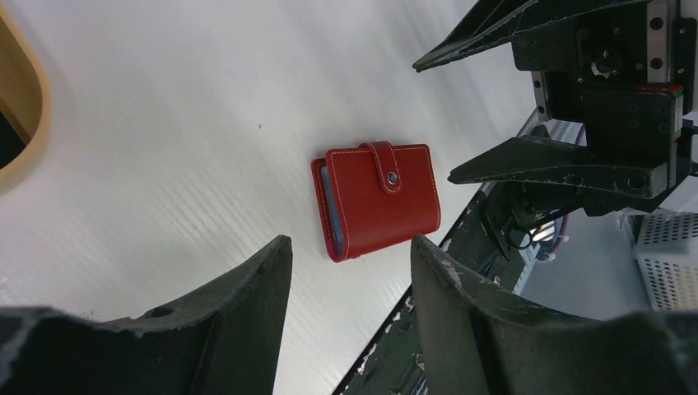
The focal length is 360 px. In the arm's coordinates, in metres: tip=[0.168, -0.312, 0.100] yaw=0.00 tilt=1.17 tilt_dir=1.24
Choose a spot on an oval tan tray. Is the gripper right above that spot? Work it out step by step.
Oval tan tray: at (25, 94)
Spot straight below the gripper: (262, 249)
Error right in the image ≈ -0.113 m
Error up in the image ≈ 0.057 m
Image right, in the arm's axes = (cos(yaw), sin(yaw)) = (cos(0.00), sin(0.00)) = (1.000, 0.000)
Image up, in the arm's axes = (-sin(yaw), cos(yaw)) = (0.000, 1.000)
Move = error right × image right + error up × image up = -0.113 × (1.000, 0.000) + 0.057 × (0.000, 1.000) = (-0.113, 0.057) m
New position = tip + move = (0.168, -0.312) + (-0.113, 0.057) = (0.055, -0.255) m
Length of the move = √((-0.113)² + 0.057²) = 0.127 m
Lined up (within 0.02 m)? 0.127 ≥ 0.02, so no
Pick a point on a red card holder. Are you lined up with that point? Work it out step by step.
Red card holder: at (379, 174)
Spot straight below the gripper: (262, 249)
Error right in the image ≈ 0.078 m
Error up in the image ≈ 0.053 m
Image right, in the arm's axes = (cos(yaw), sin(yaw)) = (cos(0.00), sin(0.00)) = (1.000, 0.000)
Image up, in the arm's axes = (-sin(yaw), cos(yaw)) = (0.000, 1.000)
Move = error right × image right + error up × image up = 0.078 × (1.000, 0.000) + 0.053 × (0.000, 1.000) = (0.078, 0.053) m
New position = tip + move = (0.168, -0.312) + (0.078, 0.053) = (0.246, -0.259) m
Length of the move = √(0.078² + 0.053²) = 0.094 m
Lined up (within 0.02 m)? 0.094 ≥ 0.02, so no
